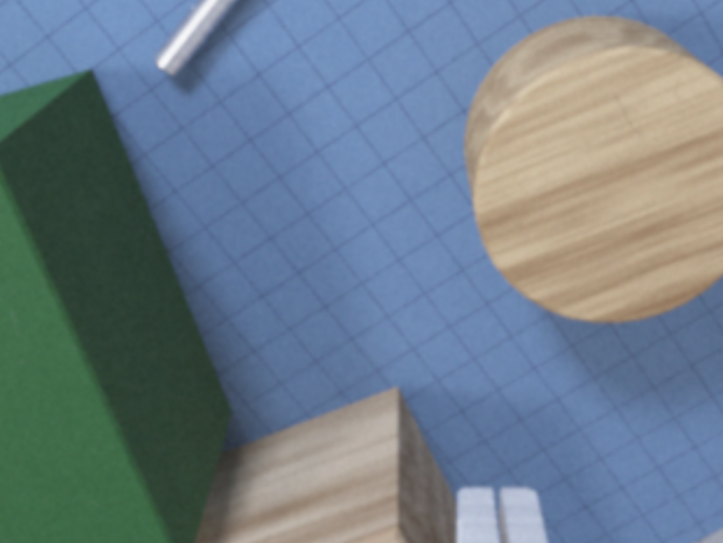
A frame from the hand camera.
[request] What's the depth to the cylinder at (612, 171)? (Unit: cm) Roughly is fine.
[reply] 20 centimeters.
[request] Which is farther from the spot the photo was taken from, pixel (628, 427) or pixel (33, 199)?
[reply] Pixel (628, 427).
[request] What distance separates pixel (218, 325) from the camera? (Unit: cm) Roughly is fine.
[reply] 26 centimeters.
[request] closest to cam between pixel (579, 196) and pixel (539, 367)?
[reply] Pixel (579, 196).
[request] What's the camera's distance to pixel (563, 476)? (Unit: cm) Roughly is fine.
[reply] 27 centimeters.
